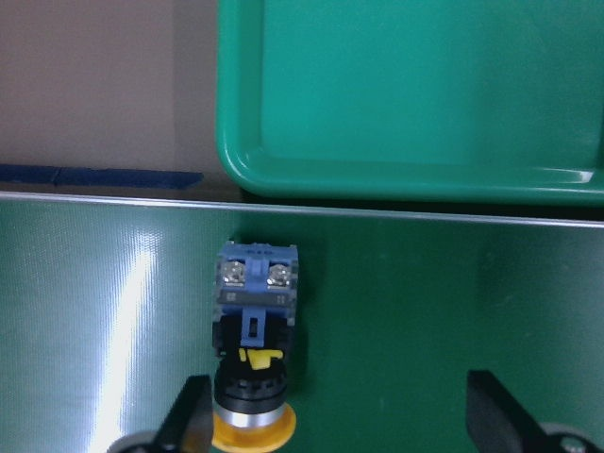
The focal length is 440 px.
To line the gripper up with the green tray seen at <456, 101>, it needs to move 7.4cm right.
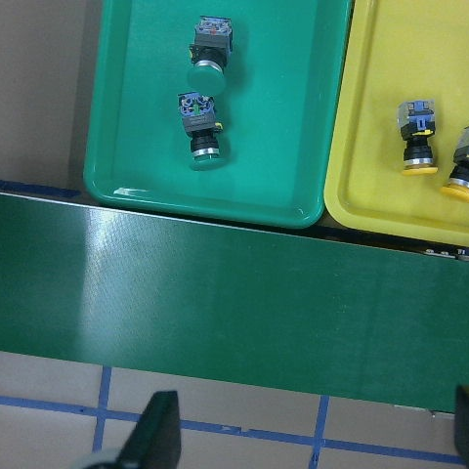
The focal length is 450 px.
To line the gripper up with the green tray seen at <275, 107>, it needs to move 1.9cm left.
